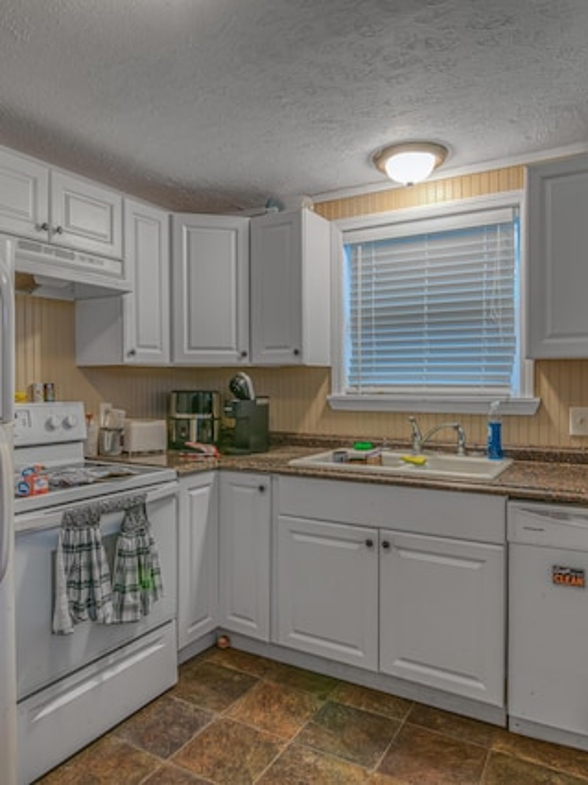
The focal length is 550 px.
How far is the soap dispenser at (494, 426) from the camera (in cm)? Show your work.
Endpoints: (495, 400), (495, 460)
Actual size ≈ 27.5 cm
Size in pixels = 460 − 400 = 60 px
Depth = focal length × actual size ÷ size in pixels = 550 × 27.5 ÷ 60 = 252.1 cm
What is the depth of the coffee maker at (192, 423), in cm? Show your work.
Endpoints: (183, 389), (183, 448)
Actual size ≈ 32.1 cm
Size in pixels = 448 − 389 = 59 px
Depth = focal length × actual size ÷ size in pixels = 550 × 32.1 ÷ 59 = 299.2 cm
